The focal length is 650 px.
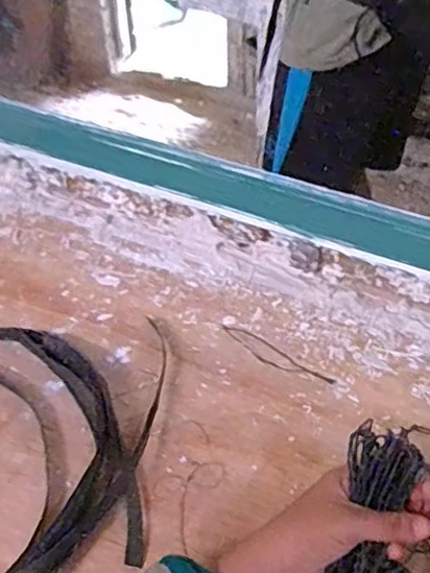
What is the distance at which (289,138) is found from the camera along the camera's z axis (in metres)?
1.195

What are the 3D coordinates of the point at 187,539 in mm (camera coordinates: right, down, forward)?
(-21, 192, 480)

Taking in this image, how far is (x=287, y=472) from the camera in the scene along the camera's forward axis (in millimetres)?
525

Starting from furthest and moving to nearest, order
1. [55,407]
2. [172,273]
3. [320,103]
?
[320,103] → [172,273] → [55,407]

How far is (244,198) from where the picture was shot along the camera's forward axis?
80.6 cm

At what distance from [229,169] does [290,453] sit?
0.400 metres

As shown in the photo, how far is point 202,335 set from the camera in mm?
649

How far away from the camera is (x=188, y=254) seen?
0.743 meters

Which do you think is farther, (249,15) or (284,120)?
(249,15)

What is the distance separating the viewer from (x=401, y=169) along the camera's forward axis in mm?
2373

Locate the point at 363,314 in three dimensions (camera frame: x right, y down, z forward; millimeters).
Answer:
(157, 30, 665)

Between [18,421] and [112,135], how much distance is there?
419mm

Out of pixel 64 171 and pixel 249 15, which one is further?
pixel 249 15

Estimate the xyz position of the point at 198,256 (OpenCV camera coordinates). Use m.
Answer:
(-0.016, -0.032, 0.739)

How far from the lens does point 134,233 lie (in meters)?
0.776

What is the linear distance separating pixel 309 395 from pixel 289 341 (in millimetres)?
71

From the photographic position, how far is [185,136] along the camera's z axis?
8.890ft

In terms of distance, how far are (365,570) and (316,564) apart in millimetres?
36

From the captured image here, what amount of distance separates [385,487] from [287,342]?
25.3 centimetres

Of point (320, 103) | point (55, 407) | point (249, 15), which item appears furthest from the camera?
point (249, 15)

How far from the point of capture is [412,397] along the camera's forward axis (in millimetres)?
581

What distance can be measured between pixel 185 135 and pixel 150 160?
1.918m

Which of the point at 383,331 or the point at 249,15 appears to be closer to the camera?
the point at 383,331
